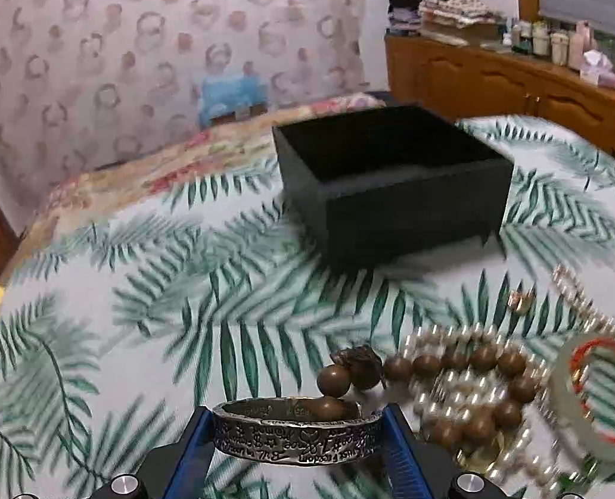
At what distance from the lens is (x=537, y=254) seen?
0.21 metres

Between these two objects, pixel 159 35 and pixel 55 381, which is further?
pixel 159 35

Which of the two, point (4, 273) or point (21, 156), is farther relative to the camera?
point (21, 156)

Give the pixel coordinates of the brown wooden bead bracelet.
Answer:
(466, 386)

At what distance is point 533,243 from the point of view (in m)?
0.22

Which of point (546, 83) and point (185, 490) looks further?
point (546, 83)

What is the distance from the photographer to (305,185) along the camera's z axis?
211 millimetres

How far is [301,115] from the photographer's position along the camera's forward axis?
1360 millimetres

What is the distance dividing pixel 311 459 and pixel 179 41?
82.81 inches

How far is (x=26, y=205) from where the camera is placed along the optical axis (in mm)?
1748

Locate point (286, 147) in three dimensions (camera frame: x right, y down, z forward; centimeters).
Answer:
(-1.4, -6.9, 24.0)

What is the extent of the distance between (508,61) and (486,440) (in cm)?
162.6

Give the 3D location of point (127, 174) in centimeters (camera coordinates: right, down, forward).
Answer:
(-64.8, -29.8, 121.2)

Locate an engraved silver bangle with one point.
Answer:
[299,443]

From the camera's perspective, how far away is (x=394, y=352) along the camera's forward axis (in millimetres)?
172

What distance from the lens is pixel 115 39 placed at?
1.51m

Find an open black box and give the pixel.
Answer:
(388, 178)

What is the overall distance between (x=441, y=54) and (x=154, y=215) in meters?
1.83

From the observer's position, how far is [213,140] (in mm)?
1293

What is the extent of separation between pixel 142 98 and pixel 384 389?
2064 mm
